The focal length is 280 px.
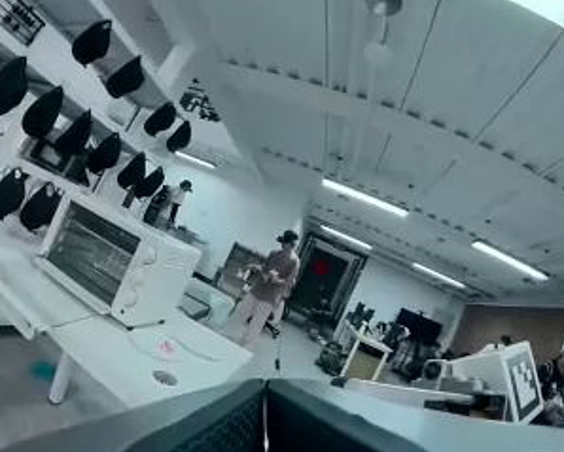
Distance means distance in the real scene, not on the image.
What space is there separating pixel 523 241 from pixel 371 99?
9.457 feet

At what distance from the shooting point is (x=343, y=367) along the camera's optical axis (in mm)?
4133

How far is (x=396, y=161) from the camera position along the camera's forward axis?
10.863ft

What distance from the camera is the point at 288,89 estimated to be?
8.908 feet

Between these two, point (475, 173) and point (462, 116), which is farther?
point (475, 173)

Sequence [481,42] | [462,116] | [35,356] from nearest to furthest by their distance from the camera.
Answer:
[35,356]
[481,42]
[462,116]

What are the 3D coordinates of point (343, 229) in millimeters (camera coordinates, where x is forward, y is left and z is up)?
(5077, -1100, -63)

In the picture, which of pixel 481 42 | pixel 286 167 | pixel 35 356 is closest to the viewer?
pixel 35 356

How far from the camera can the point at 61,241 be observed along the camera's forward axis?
766 mm

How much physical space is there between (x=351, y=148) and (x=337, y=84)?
3.615ft

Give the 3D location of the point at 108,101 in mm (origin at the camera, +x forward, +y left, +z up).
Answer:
(3620, 2515, 1884)

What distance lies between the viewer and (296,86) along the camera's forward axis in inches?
105.99

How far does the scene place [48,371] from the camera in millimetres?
1180

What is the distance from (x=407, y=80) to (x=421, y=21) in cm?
57.1

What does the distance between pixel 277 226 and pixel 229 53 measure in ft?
9.251

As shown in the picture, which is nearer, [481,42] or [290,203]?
[481,42]

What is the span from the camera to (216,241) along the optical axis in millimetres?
5033

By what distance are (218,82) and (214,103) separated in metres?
0.249

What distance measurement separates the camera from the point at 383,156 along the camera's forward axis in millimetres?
3321

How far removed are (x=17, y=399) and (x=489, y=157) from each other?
3693mm

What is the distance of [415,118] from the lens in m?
2.439

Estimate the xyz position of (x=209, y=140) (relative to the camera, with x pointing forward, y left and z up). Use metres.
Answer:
(4.826, 1.262, 1.510)

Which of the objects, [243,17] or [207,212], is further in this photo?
[207,212]
